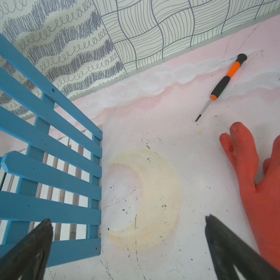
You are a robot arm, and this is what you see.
Question: Give me the fingertip distance to the orange glove at (x=268, y=189). (Unit: cm) No need to be exact. Number only.
Answer: 18

Question: Give the lateral move that would center the gripper on the orange-handled screwdriver at (x=222, y=82). (Unit: cm) No need to be exact.
Answer: 16 to the right

Question: Up-down offset from the TCP line to the orange-handled screwdriver at (x=222, y=82), per the wrist camera, in cm? No need to be exact.
Answer: 5 up

